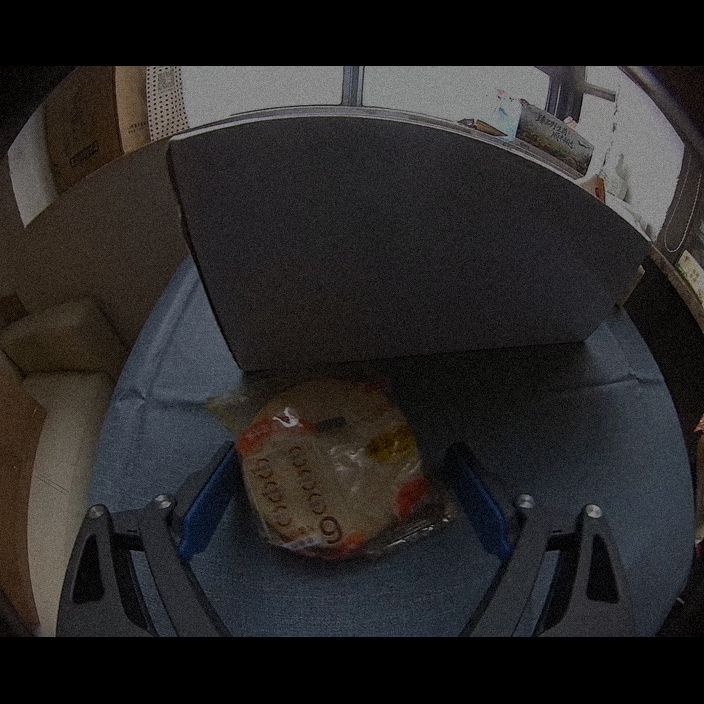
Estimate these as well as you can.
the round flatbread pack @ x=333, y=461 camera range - 3.9 inches
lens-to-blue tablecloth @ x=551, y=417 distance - 5.3 inches
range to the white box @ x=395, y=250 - 3.6 inches
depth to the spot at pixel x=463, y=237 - 3.5 inches
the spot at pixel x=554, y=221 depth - 3.1 inches
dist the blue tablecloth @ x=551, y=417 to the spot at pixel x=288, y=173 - 7.3 inches
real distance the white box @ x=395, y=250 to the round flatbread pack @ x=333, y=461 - 3.3 inches
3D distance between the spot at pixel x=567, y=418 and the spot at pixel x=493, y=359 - 2.7 inches
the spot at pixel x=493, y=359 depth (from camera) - 6.1 inches
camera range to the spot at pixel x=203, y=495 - 2.9 inches
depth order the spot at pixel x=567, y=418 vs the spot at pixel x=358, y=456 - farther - the spot at pixel x=567, y=418
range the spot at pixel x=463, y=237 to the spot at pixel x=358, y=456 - 3.7 inches
